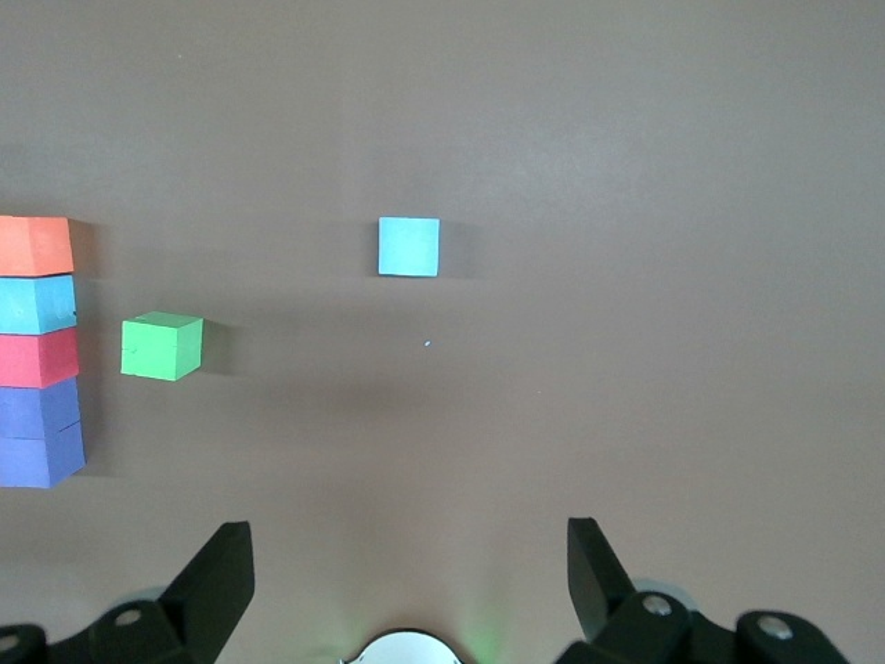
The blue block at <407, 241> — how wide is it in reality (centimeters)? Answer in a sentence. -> In reality, the blue block at <407, 241> is 6.1 centimeters wide.
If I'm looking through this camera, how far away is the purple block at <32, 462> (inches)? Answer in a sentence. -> Looking through the camera, the purple block at <32, 462> is about 23.7 inches away.
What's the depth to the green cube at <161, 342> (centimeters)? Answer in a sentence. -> The range from the camera to the green cube at <161, 342> is 57.2 centimeters.
